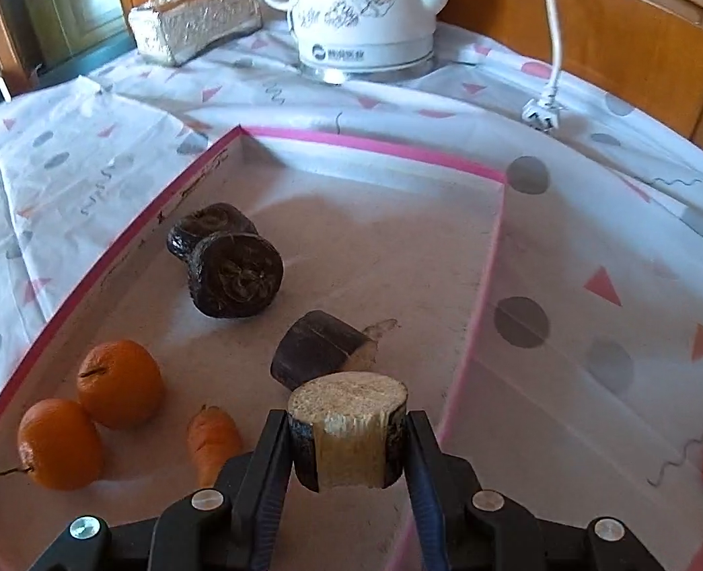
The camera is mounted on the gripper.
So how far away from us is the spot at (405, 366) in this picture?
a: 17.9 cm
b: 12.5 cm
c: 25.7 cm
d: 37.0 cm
a: 17.9 cm
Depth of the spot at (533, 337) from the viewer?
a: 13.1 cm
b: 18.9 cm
b: 18.9 cm
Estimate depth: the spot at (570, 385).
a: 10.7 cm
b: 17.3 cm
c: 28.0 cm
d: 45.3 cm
b: 17.3 cm
